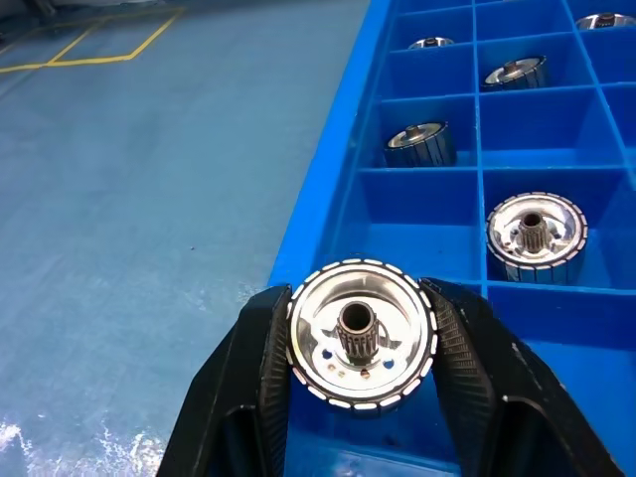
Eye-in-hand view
### Tell me how far into the scene pixel (187, 264) sits, measured from the camera. Round it.
~0.23 meters

### From the camera, how far is pixel (404, 149)? Round it.
~0.19 meters

### Camera-to-pixel (366, 187) range? Round it.
~0.18 meters

### how far is it pixel (325, 369) to pixel (268, 347)
Round it.
~0.02 meters

### Pixel (325, 369) vs pixel (243, 281): is the first one nearer the camera?
yes

### So how far away from us is pixel (473, 71) in this picture? Round it.
~0.21 meters

